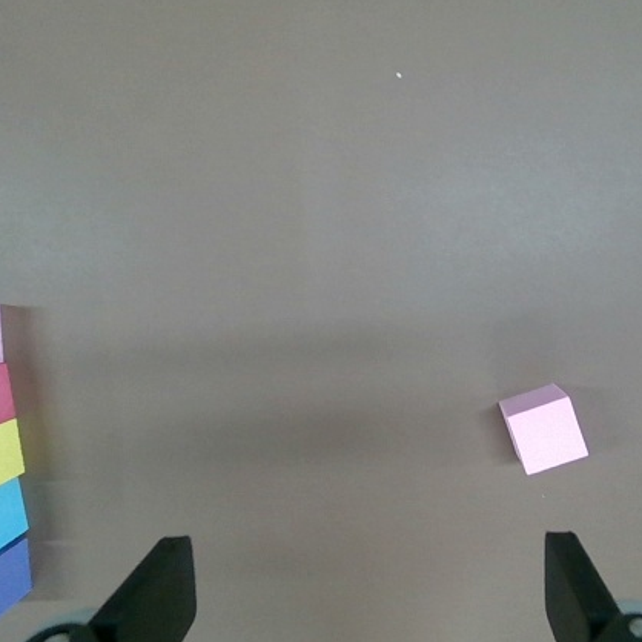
Across, is the pink block bigger than 9.2 cm? Yes or no?

No.

